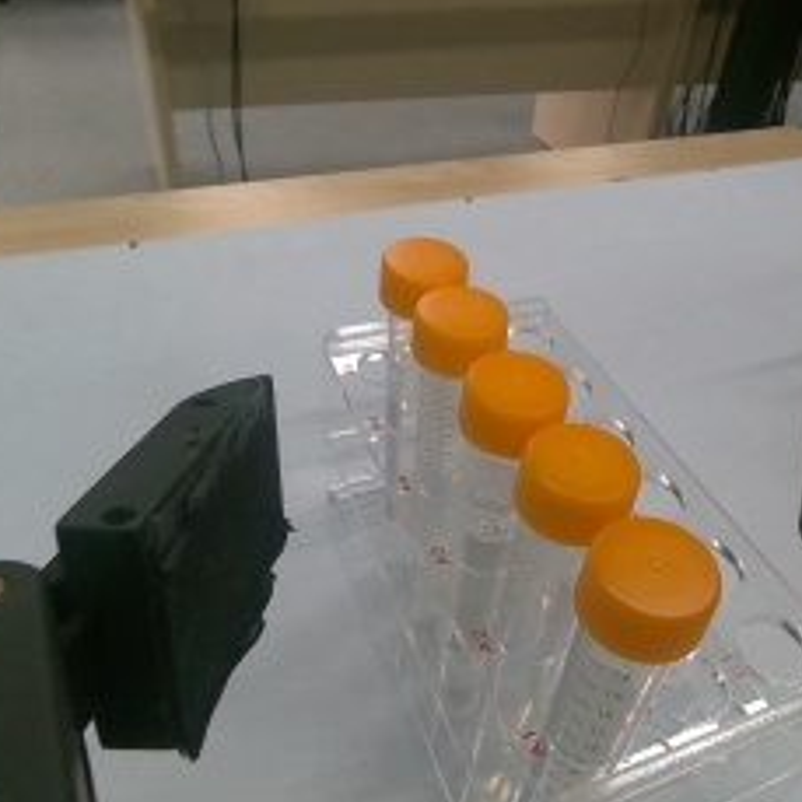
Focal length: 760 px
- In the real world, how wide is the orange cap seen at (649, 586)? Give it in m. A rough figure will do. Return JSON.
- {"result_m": 0.02}
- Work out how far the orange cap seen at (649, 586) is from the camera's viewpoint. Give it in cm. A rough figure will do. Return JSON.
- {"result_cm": 11}
